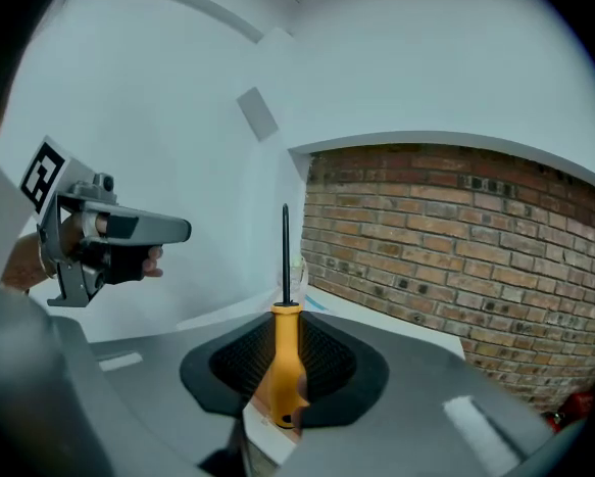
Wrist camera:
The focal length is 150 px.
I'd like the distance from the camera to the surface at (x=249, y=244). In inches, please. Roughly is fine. 30 in
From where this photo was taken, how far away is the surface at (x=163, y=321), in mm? 421 mm
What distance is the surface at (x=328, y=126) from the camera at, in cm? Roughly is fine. 52 cm
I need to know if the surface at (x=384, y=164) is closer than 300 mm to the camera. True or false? false
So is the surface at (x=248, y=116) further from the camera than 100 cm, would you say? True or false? false
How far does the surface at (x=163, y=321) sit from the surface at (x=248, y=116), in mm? 947 mm
